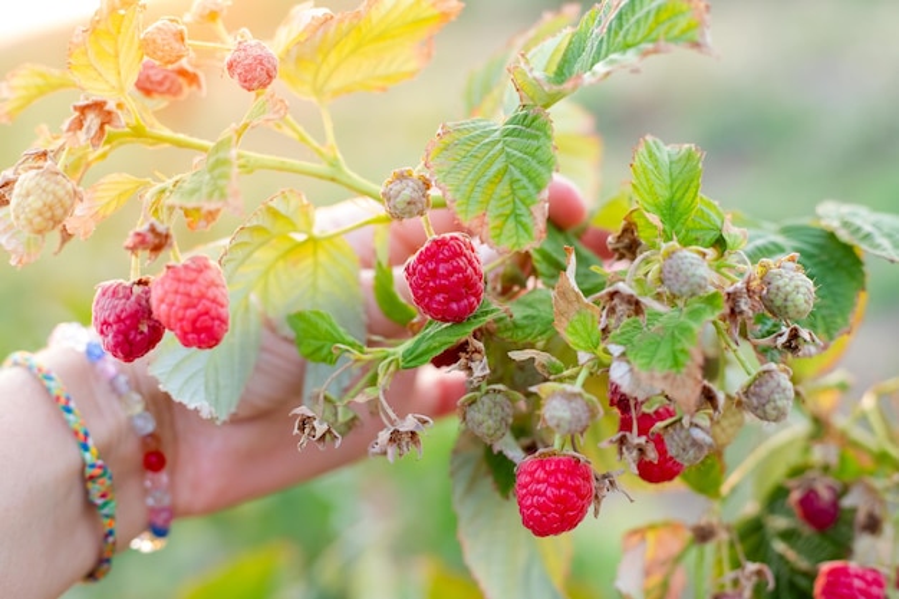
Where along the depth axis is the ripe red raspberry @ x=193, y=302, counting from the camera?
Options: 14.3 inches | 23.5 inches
14.3 inches
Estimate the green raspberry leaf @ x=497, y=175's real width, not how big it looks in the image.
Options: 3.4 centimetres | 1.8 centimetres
3.4 centimetres
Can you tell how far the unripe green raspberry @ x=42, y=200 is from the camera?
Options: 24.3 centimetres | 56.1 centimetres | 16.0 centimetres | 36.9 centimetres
36.9 centimetres
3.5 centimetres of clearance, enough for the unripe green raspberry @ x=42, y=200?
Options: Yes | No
Yes
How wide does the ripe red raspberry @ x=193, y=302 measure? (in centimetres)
2.1 centimetres
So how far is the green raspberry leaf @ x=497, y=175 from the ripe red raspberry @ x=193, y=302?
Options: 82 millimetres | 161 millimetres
82 millimetres
